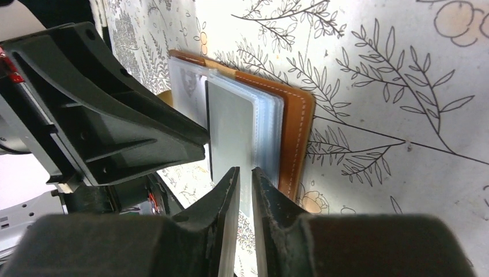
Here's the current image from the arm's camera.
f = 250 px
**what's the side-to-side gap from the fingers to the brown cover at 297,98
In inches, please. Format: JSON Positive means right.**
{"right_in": 1.0}

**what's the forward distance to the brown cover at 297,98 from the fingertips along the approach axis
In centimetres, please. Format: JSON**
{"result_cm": 1.0}

